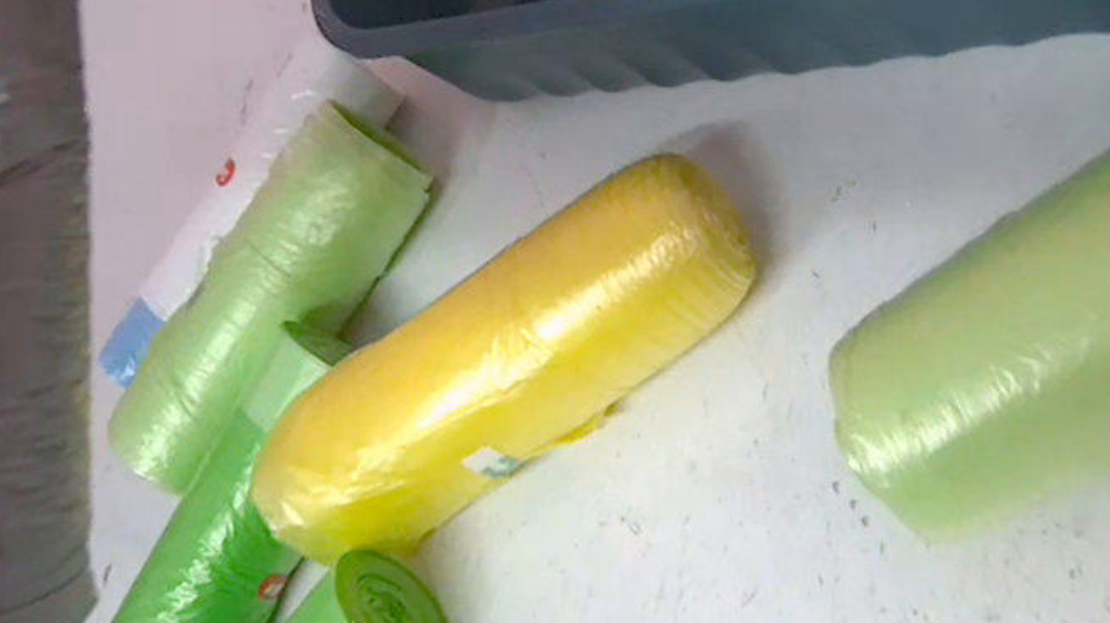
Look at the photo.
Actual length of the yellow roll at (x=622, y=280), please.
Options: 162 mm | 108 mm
162 mm
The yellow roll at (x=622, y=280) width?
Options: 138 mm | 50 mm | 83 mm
50 mm
